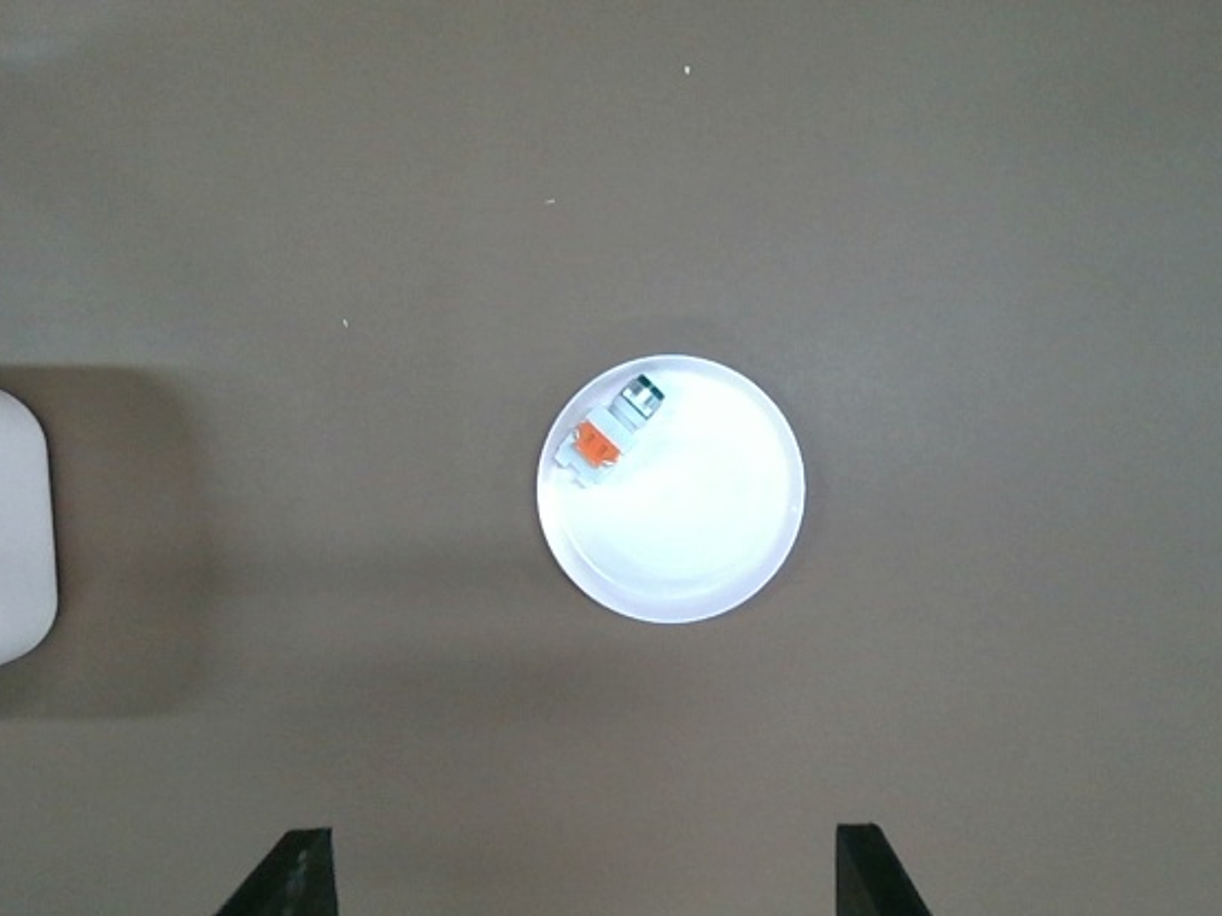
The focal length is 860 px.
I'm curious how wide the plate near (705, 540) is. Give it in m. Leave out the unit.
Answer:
0.187
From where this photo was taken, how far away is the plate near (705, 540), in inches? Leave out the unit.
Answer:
23.9
